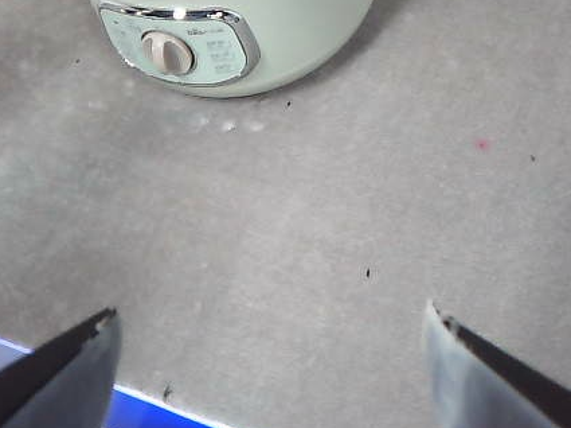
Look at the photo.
If the gripper and the knob were listed in the camera's left-to-right order, would the knob come last? Format: JSON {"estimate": "no"}
If one sentence says the knob is not left of centre and another says the knob is not right of centre, which sentence is correct, the first or the second? Format: JSON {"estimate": "the second"}
